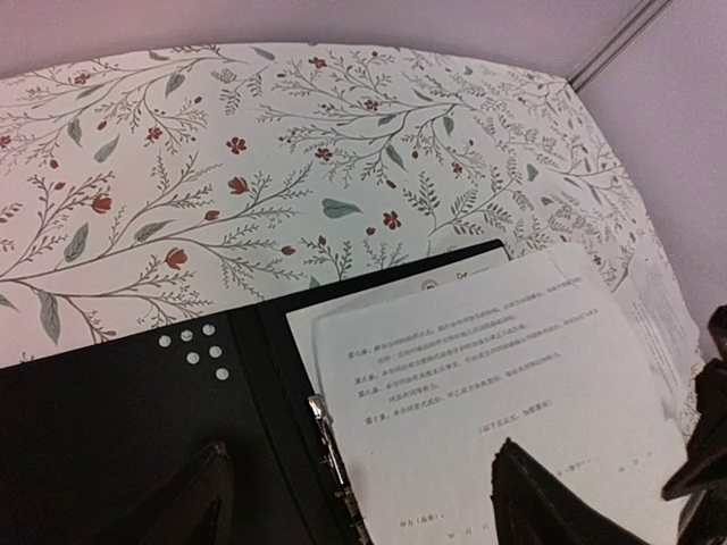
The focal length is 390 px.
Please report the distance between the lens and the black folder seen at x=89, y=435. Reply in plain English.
The black folder seen at x=89, y=435 appears at a camera distance of 18.0 cm.

